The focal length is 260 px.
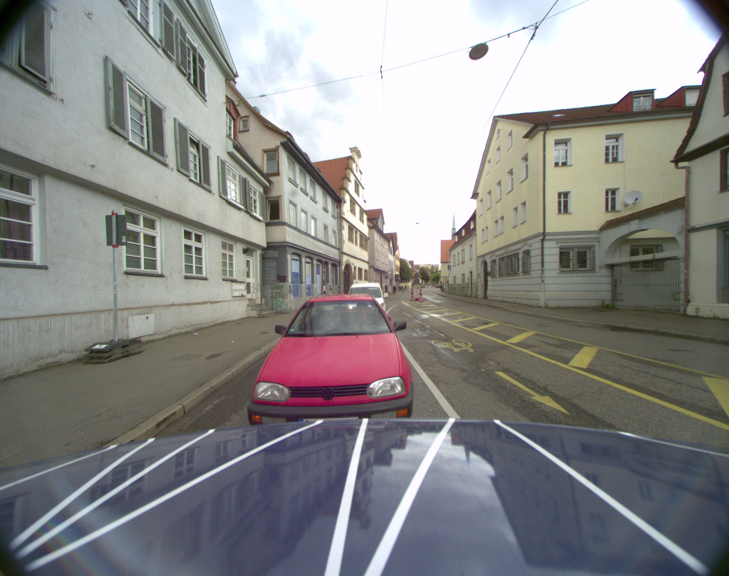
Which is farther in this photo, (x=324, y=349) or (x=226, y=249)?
(x=226, y=249)

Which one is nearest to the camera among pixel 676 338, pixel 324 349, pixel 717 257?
pixel 324 349

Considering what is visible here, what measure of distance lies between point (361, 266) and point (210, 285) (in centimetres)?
2209

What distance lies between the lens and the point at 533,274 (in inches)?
651

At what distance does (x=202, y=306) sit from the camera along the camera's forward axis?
29.3 ft

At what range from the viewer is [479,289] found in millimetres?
27498

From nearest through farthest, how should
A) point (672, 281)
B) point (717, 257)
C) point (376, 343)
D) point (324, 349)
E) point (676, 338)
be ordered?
point (324, 349), point (376, 343), point (676, 338), point (717, 257), point (672, 281)

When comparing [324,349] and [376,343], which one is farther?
[376,343]

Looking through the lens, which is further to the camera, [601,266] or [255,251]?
[601,266]

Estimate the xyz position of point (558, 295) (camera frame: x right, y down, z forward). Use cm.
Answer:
(1160, 26, 1540)

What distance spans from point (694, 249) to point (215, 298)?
752 inches

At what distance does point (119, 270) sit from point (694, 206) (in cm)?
1980

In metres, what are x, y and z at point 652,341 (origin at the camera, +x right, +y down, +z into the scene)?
(8.40, 1.47, 7.51)

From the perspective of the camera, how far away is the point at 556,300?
15.4 metres

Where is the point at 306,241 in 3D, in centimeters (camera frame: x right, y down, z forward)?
(-389, -326, 1683)

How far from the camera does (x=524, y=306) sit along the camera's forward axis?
17.2 m

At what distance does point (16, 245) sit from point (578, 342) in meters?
12.6

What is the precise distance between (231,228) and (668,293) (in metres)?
23.4

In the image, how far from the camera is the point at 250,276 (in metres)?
12.9

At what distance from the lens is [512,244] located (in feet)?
63.3

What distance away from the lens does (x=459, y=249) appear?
35802 millimetres

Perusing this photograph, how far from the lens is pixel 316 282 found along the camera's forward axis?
18238 mm

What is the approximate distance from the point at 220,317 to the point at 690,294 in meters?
18.9
